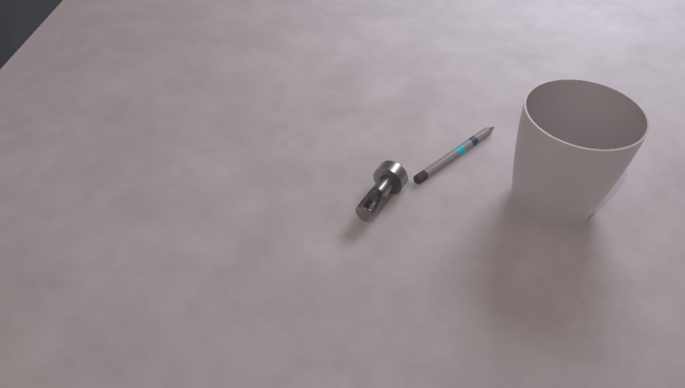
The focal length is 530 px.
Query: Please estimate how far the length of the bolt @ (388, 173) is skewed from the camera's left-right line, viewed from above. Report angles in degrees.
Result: 59 deg
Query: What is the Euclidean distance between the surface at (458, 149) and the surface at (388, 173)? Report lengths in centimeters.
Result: 9.3 cm
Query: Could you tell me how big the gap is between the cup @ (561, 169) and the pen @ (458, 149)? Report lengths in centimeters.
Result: 5.7 cm
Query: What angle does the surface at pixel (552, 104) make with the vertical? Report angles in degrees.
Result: 4 deg
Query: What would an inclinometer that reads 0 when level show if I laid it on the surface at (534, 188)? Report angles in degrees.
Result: 82 deg
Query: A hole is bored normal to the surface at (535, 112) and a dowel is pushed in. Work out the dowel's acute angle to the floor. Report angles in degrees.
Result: 5 deg
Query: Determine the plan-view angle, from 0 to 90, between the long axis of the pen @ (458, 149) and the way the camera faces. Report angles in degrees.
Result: 48 deg
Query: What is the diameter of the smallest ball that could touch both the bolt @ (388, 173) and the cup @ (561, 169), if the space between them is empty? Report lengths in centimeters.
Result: 9.6 cm
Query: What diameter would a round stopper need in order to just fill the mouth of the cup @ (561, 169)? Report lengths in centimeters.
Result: 9.4 cm
